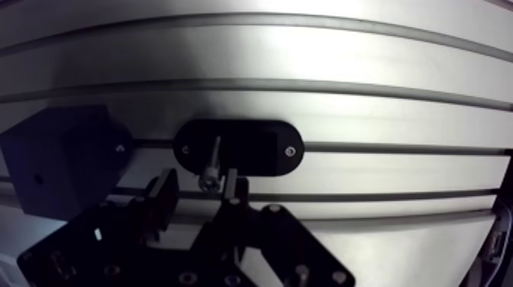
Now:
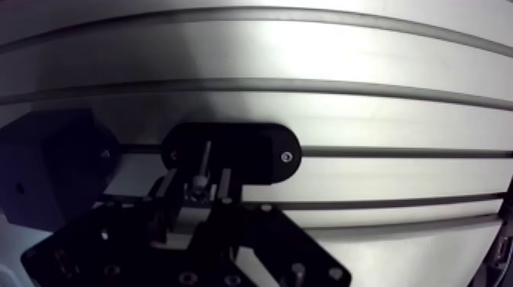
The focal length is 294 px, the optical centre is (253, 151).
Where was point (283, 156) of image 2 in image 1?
[287, 151]
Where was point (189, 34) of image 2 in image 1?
[196, 38]
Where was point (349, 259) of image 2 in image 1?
[347, 250]
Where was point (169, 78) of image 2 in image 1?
[181, 78]
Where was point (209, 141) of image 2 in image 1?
[219, 136]
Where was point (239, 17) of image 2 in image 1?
[245, 22]
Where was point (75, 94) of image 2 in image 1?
[90, 92]
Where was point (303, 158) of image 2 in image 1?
[305, 153]
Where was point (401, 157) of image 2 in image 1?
[398, 153]
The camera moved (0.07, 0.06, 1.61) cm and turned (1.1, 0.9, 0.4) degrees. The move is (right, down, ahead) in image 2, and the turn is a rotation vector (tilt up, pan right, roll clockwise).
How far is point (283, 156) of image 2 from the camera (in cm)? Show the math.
Same point in image 1: (287, 151)
Lens distortion: small
Corrected for the turn = (287, 151) rotated by (-1.1, -0.9, -0.4) degrees = (282, 156)
Disparity in x = 282 - 283 = -1 px, too small to triangulate
Depth by eye: about 20.8 cm
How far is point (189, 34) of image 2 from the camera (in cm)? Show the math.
Same point in image 1: (196, 38)
Lens distortion: too large to triangulate
Depth by eye: about 18.4 cm
